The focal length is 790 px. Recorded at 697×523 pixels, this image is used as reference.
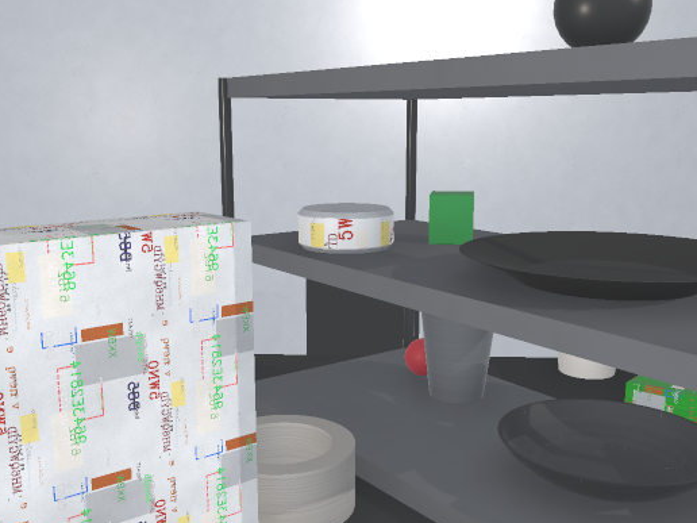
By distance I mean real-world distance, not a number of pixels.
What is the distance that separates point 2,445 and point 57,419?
2.8 centimetres

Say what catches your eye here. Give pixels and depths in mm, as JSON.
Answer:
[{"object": "can", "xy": [346, 227], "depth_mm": 668}, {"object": "cup", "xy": [455, 360], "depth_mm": 732}, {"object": "block", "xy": [450, 216], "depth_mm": 718}, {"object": "bowl", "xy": [608, 447], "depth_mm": 635}]

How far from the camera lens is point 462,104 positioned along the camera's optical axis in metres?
2.84

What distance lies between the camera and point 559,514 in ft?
1.76

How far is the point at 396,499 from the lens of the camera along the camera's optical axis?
59.5 cm

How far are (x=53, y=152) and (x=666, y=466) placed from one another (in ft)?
7.83

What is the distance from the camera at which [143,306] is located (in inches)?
16.35

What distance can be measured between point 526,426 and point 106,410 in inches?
14.01

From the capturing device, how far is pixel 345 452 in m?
0.56

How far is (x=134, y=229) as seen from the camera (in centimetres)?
41.8

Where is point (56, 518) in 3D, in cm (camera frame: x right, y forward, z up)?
(-15.0, 40.1, -13.1)

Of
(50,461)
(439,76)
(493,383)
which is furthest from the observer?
(493,383)

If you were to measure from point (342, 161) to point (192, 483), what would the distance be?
2392 mm

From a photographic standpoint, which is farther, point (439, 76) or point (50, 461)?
point (439, 76)

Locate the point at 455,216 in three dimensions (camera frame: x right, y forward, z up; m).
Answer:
(0.097, 0.718, 0.040)

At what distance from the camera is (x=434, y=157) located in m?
2.86

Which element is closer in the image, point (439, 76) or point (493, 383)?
point (439, 76)

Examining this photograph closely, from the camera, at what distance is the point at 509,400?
753mm
